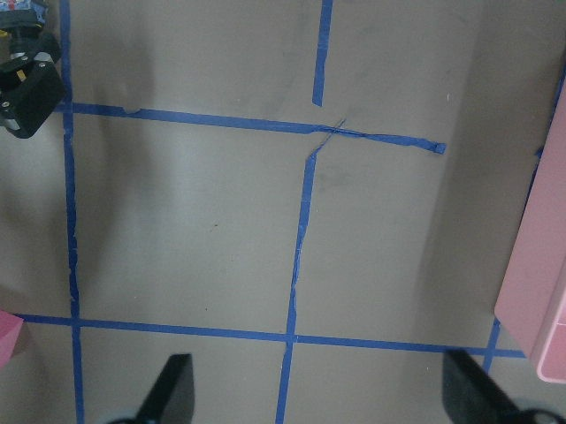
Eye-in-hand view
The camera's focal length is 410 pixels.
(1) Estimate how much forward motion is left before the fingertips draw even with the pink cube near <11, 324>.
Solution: About 270mm along the axis.
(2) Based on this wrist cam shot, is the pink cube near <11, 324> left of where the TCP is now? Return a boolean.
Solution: true
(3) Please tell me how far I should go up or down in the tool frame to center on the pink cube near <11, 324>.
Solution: It's 91mm down in the gripper's frame.
